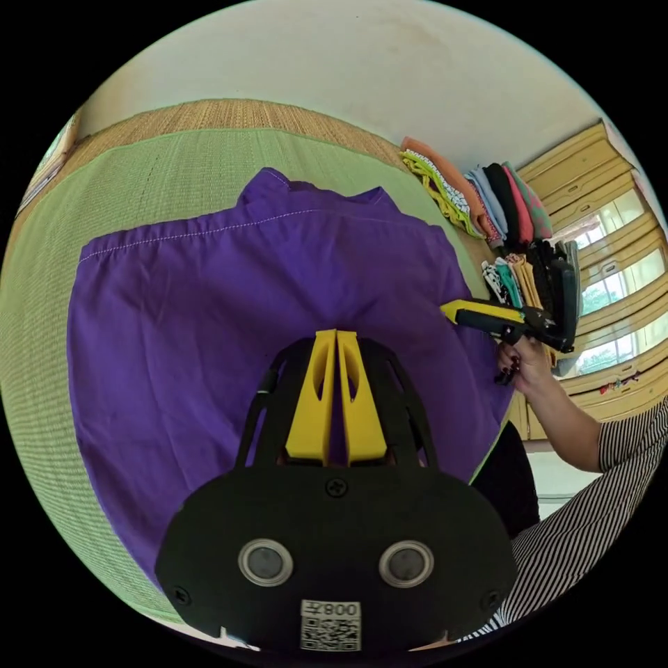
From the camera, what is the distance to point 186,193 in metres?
0.167

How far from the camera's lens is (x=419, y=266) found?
276 millimetres

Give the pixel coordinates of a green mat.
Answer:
(42,334)

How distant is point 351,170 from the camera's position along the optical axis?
1.102 feet

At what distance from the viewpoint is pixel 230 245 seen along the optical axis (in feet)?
0.550

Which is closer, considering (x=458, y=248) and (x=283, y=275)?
(x=283, y=275)

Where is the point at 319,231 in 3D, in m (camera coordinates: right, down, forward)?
(-0.019, -0.114, 0.186)

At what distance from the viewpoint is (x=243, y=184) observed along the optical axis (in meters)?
0.206

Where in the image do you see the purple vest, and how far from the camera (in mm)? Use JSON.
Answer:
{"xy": [264, 306], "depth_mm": 172}

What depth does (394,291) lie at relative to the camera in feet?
0.743

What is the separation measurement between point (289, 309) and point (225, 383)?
0.087 m

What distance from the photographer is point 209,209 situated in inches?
7.01

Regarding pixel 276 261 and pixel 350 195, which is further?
pixel 350 195

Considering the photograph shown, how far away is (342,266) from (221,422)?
0.182 metres

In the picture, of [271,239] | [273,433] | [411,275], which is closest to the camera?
[273,433]

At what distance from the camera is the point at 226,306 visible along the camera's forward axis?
0.158m

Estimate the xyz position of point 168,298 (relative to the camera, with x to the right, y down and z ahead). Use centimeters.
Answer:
(-15.0, -3.7, 13.3)

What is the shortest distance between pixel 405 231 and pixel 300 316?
232 millimetres

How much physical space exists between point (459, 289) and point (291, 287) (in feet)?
1.066
